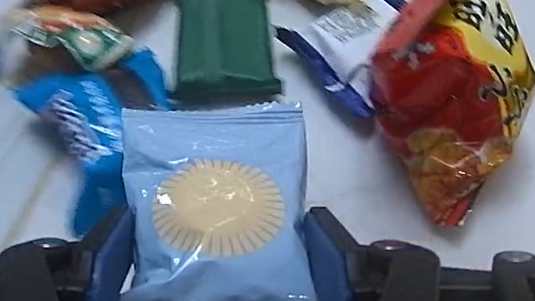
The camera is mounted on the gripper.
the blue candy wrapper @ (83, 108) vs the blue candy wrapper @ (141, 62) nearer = blue candy wrapper @ (83, 108)
